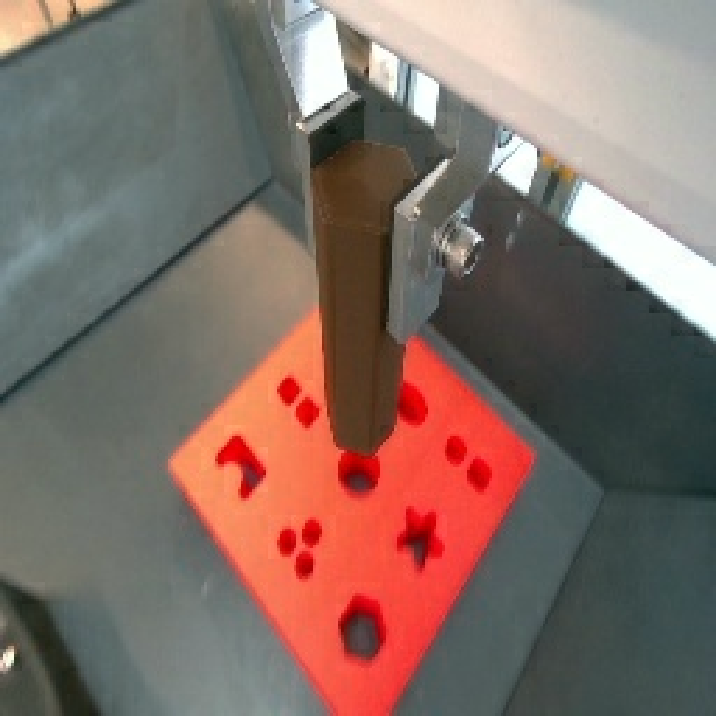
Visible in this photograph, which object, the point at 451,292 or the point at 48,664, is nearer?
the point at 48,664

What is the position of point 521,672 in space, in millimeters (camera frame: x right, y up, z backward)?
(143, -196, -359)

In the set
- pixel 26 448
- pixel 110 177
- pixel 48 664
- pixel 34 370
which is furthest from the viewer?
pixel 110 177

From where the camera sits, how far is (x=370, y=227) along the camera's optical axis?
0.389 feet

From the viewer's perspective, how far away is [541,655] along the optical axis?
1.169 feet

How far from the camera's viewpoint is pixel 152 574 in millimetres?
381

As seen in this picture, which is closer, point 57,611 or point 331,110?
point 331,110

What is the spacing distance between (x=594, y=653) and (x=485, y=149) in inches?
13.67

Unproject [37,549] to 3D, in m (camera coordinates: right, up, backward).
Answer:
(-0.279, -0.129, -0.386)

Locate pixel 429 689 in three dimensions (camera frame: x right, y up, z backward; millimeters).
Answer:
(65, -203, -353)

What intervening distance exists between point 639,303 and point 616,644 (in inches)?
7.82

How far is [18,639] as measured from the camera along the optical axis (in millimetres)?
305

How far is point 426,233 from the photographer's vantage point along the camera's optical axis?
0.11 m

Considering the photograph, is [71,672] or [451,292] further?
[451,292]

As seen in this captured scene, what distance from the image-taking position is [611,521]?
40.0 cm

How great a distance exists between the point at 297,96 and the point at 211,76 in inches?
19.41

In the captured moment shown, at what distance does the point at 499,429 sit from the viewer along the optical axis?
0.40 meters

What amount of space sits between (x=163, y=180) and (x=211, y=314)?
5.54 inches

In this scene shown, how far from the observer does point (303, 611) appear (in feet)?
1.07

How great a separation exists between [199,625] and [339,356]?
0.970ft

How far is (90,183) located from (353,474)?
0.38 m

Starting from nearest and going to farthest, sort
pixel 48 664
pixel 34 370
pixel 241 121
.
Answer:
pixel 48 664 → pixel 34 370 → pixel 241 121

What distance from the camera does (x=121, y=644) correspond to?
1.173ft
